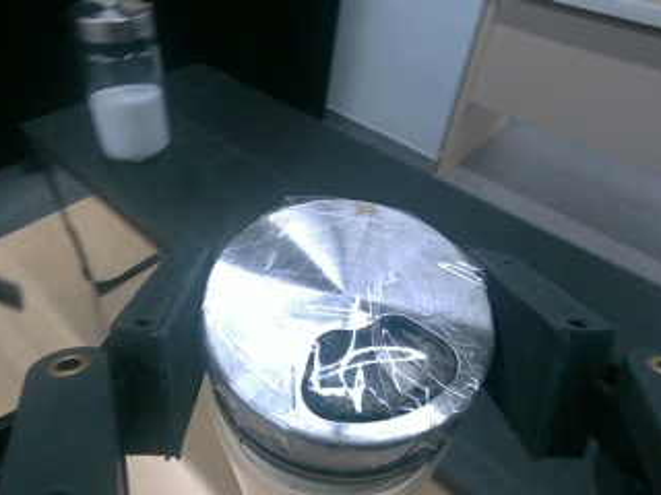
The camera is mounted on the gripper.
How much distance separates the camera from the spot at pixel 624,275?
About 0.375 metres.
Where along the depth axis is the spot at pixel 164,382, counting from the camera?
That's 0.072 metres.
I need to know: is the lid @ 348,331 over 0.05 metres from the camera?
Yes.
